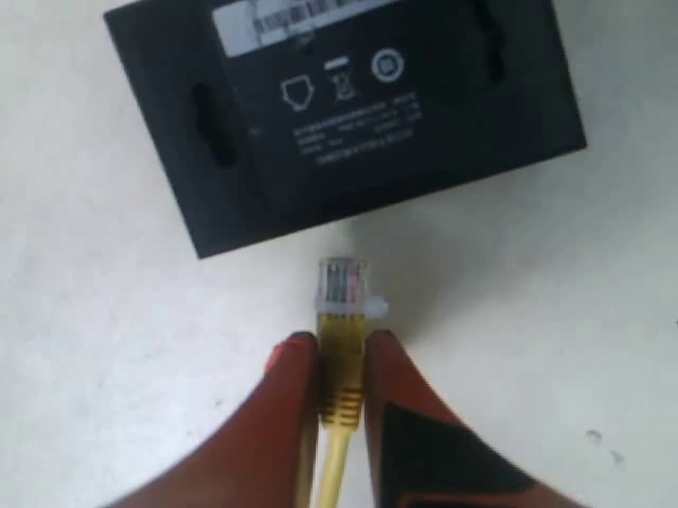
depth of the black network box at (x=339, y=118): 10.1 cm
camera proximity point (x=609, y=458) vs point (x=362, y=365): point (x=362, y=365)
point (x=16, y=315) depth estimate: 13.9 cm
